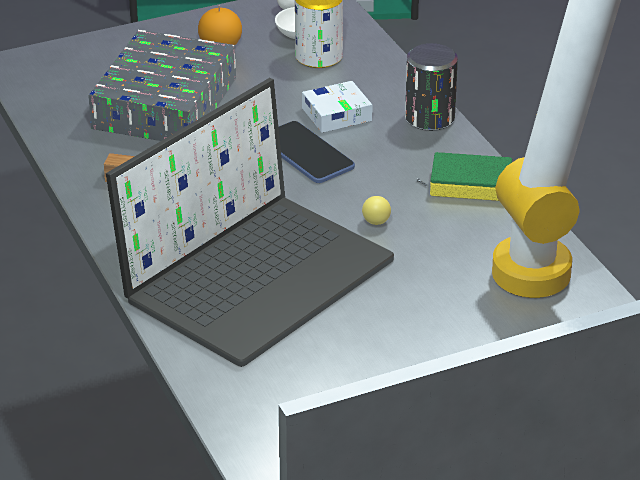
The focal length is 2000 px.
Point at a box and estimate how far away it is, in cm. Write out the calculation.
Location: (161, 85)
Edge pixels: (102, 77), (222, 96)
Apparent size = sqrt((222 - 102)^2 + (96 - 77)^2) = 121 px
True size ≈ 18.3 cm
Distance = focal length * true size / apparent size = 2000 * 18.3 / 121 = 302.5 cm
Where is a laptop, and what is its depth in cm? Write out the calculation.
Location: (229, 234)
Edge pixels: (165, 138), (296, 329)
Apparent size = sqrt((296 - 165)^2 + (329 - 138)^2) = 232 px
True size ≈ 29.8 cm
Distance = focal length * true size / apparent size = 2000 * 29.8 / 232 = 256.9 cm
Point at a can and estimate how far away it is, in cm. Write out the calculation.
Location: (431, 86)
Edge pixels: (429, 130), (433, 43)
Apparent size = sqrt((433 - 429)^2 + (130 - 43)^2) = 87 px
True size ≈ 12.7 cm
Distance = focal length * true size / apparent size = 2000 * 12.7 / 87 = 292.0 cm
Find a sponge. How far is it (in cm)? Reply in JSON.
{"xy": [466, 175], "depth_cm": 279.7}
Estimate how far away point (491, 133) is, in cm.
425.9
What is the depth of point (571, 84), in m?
2.460
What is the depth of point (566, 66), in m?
2.452
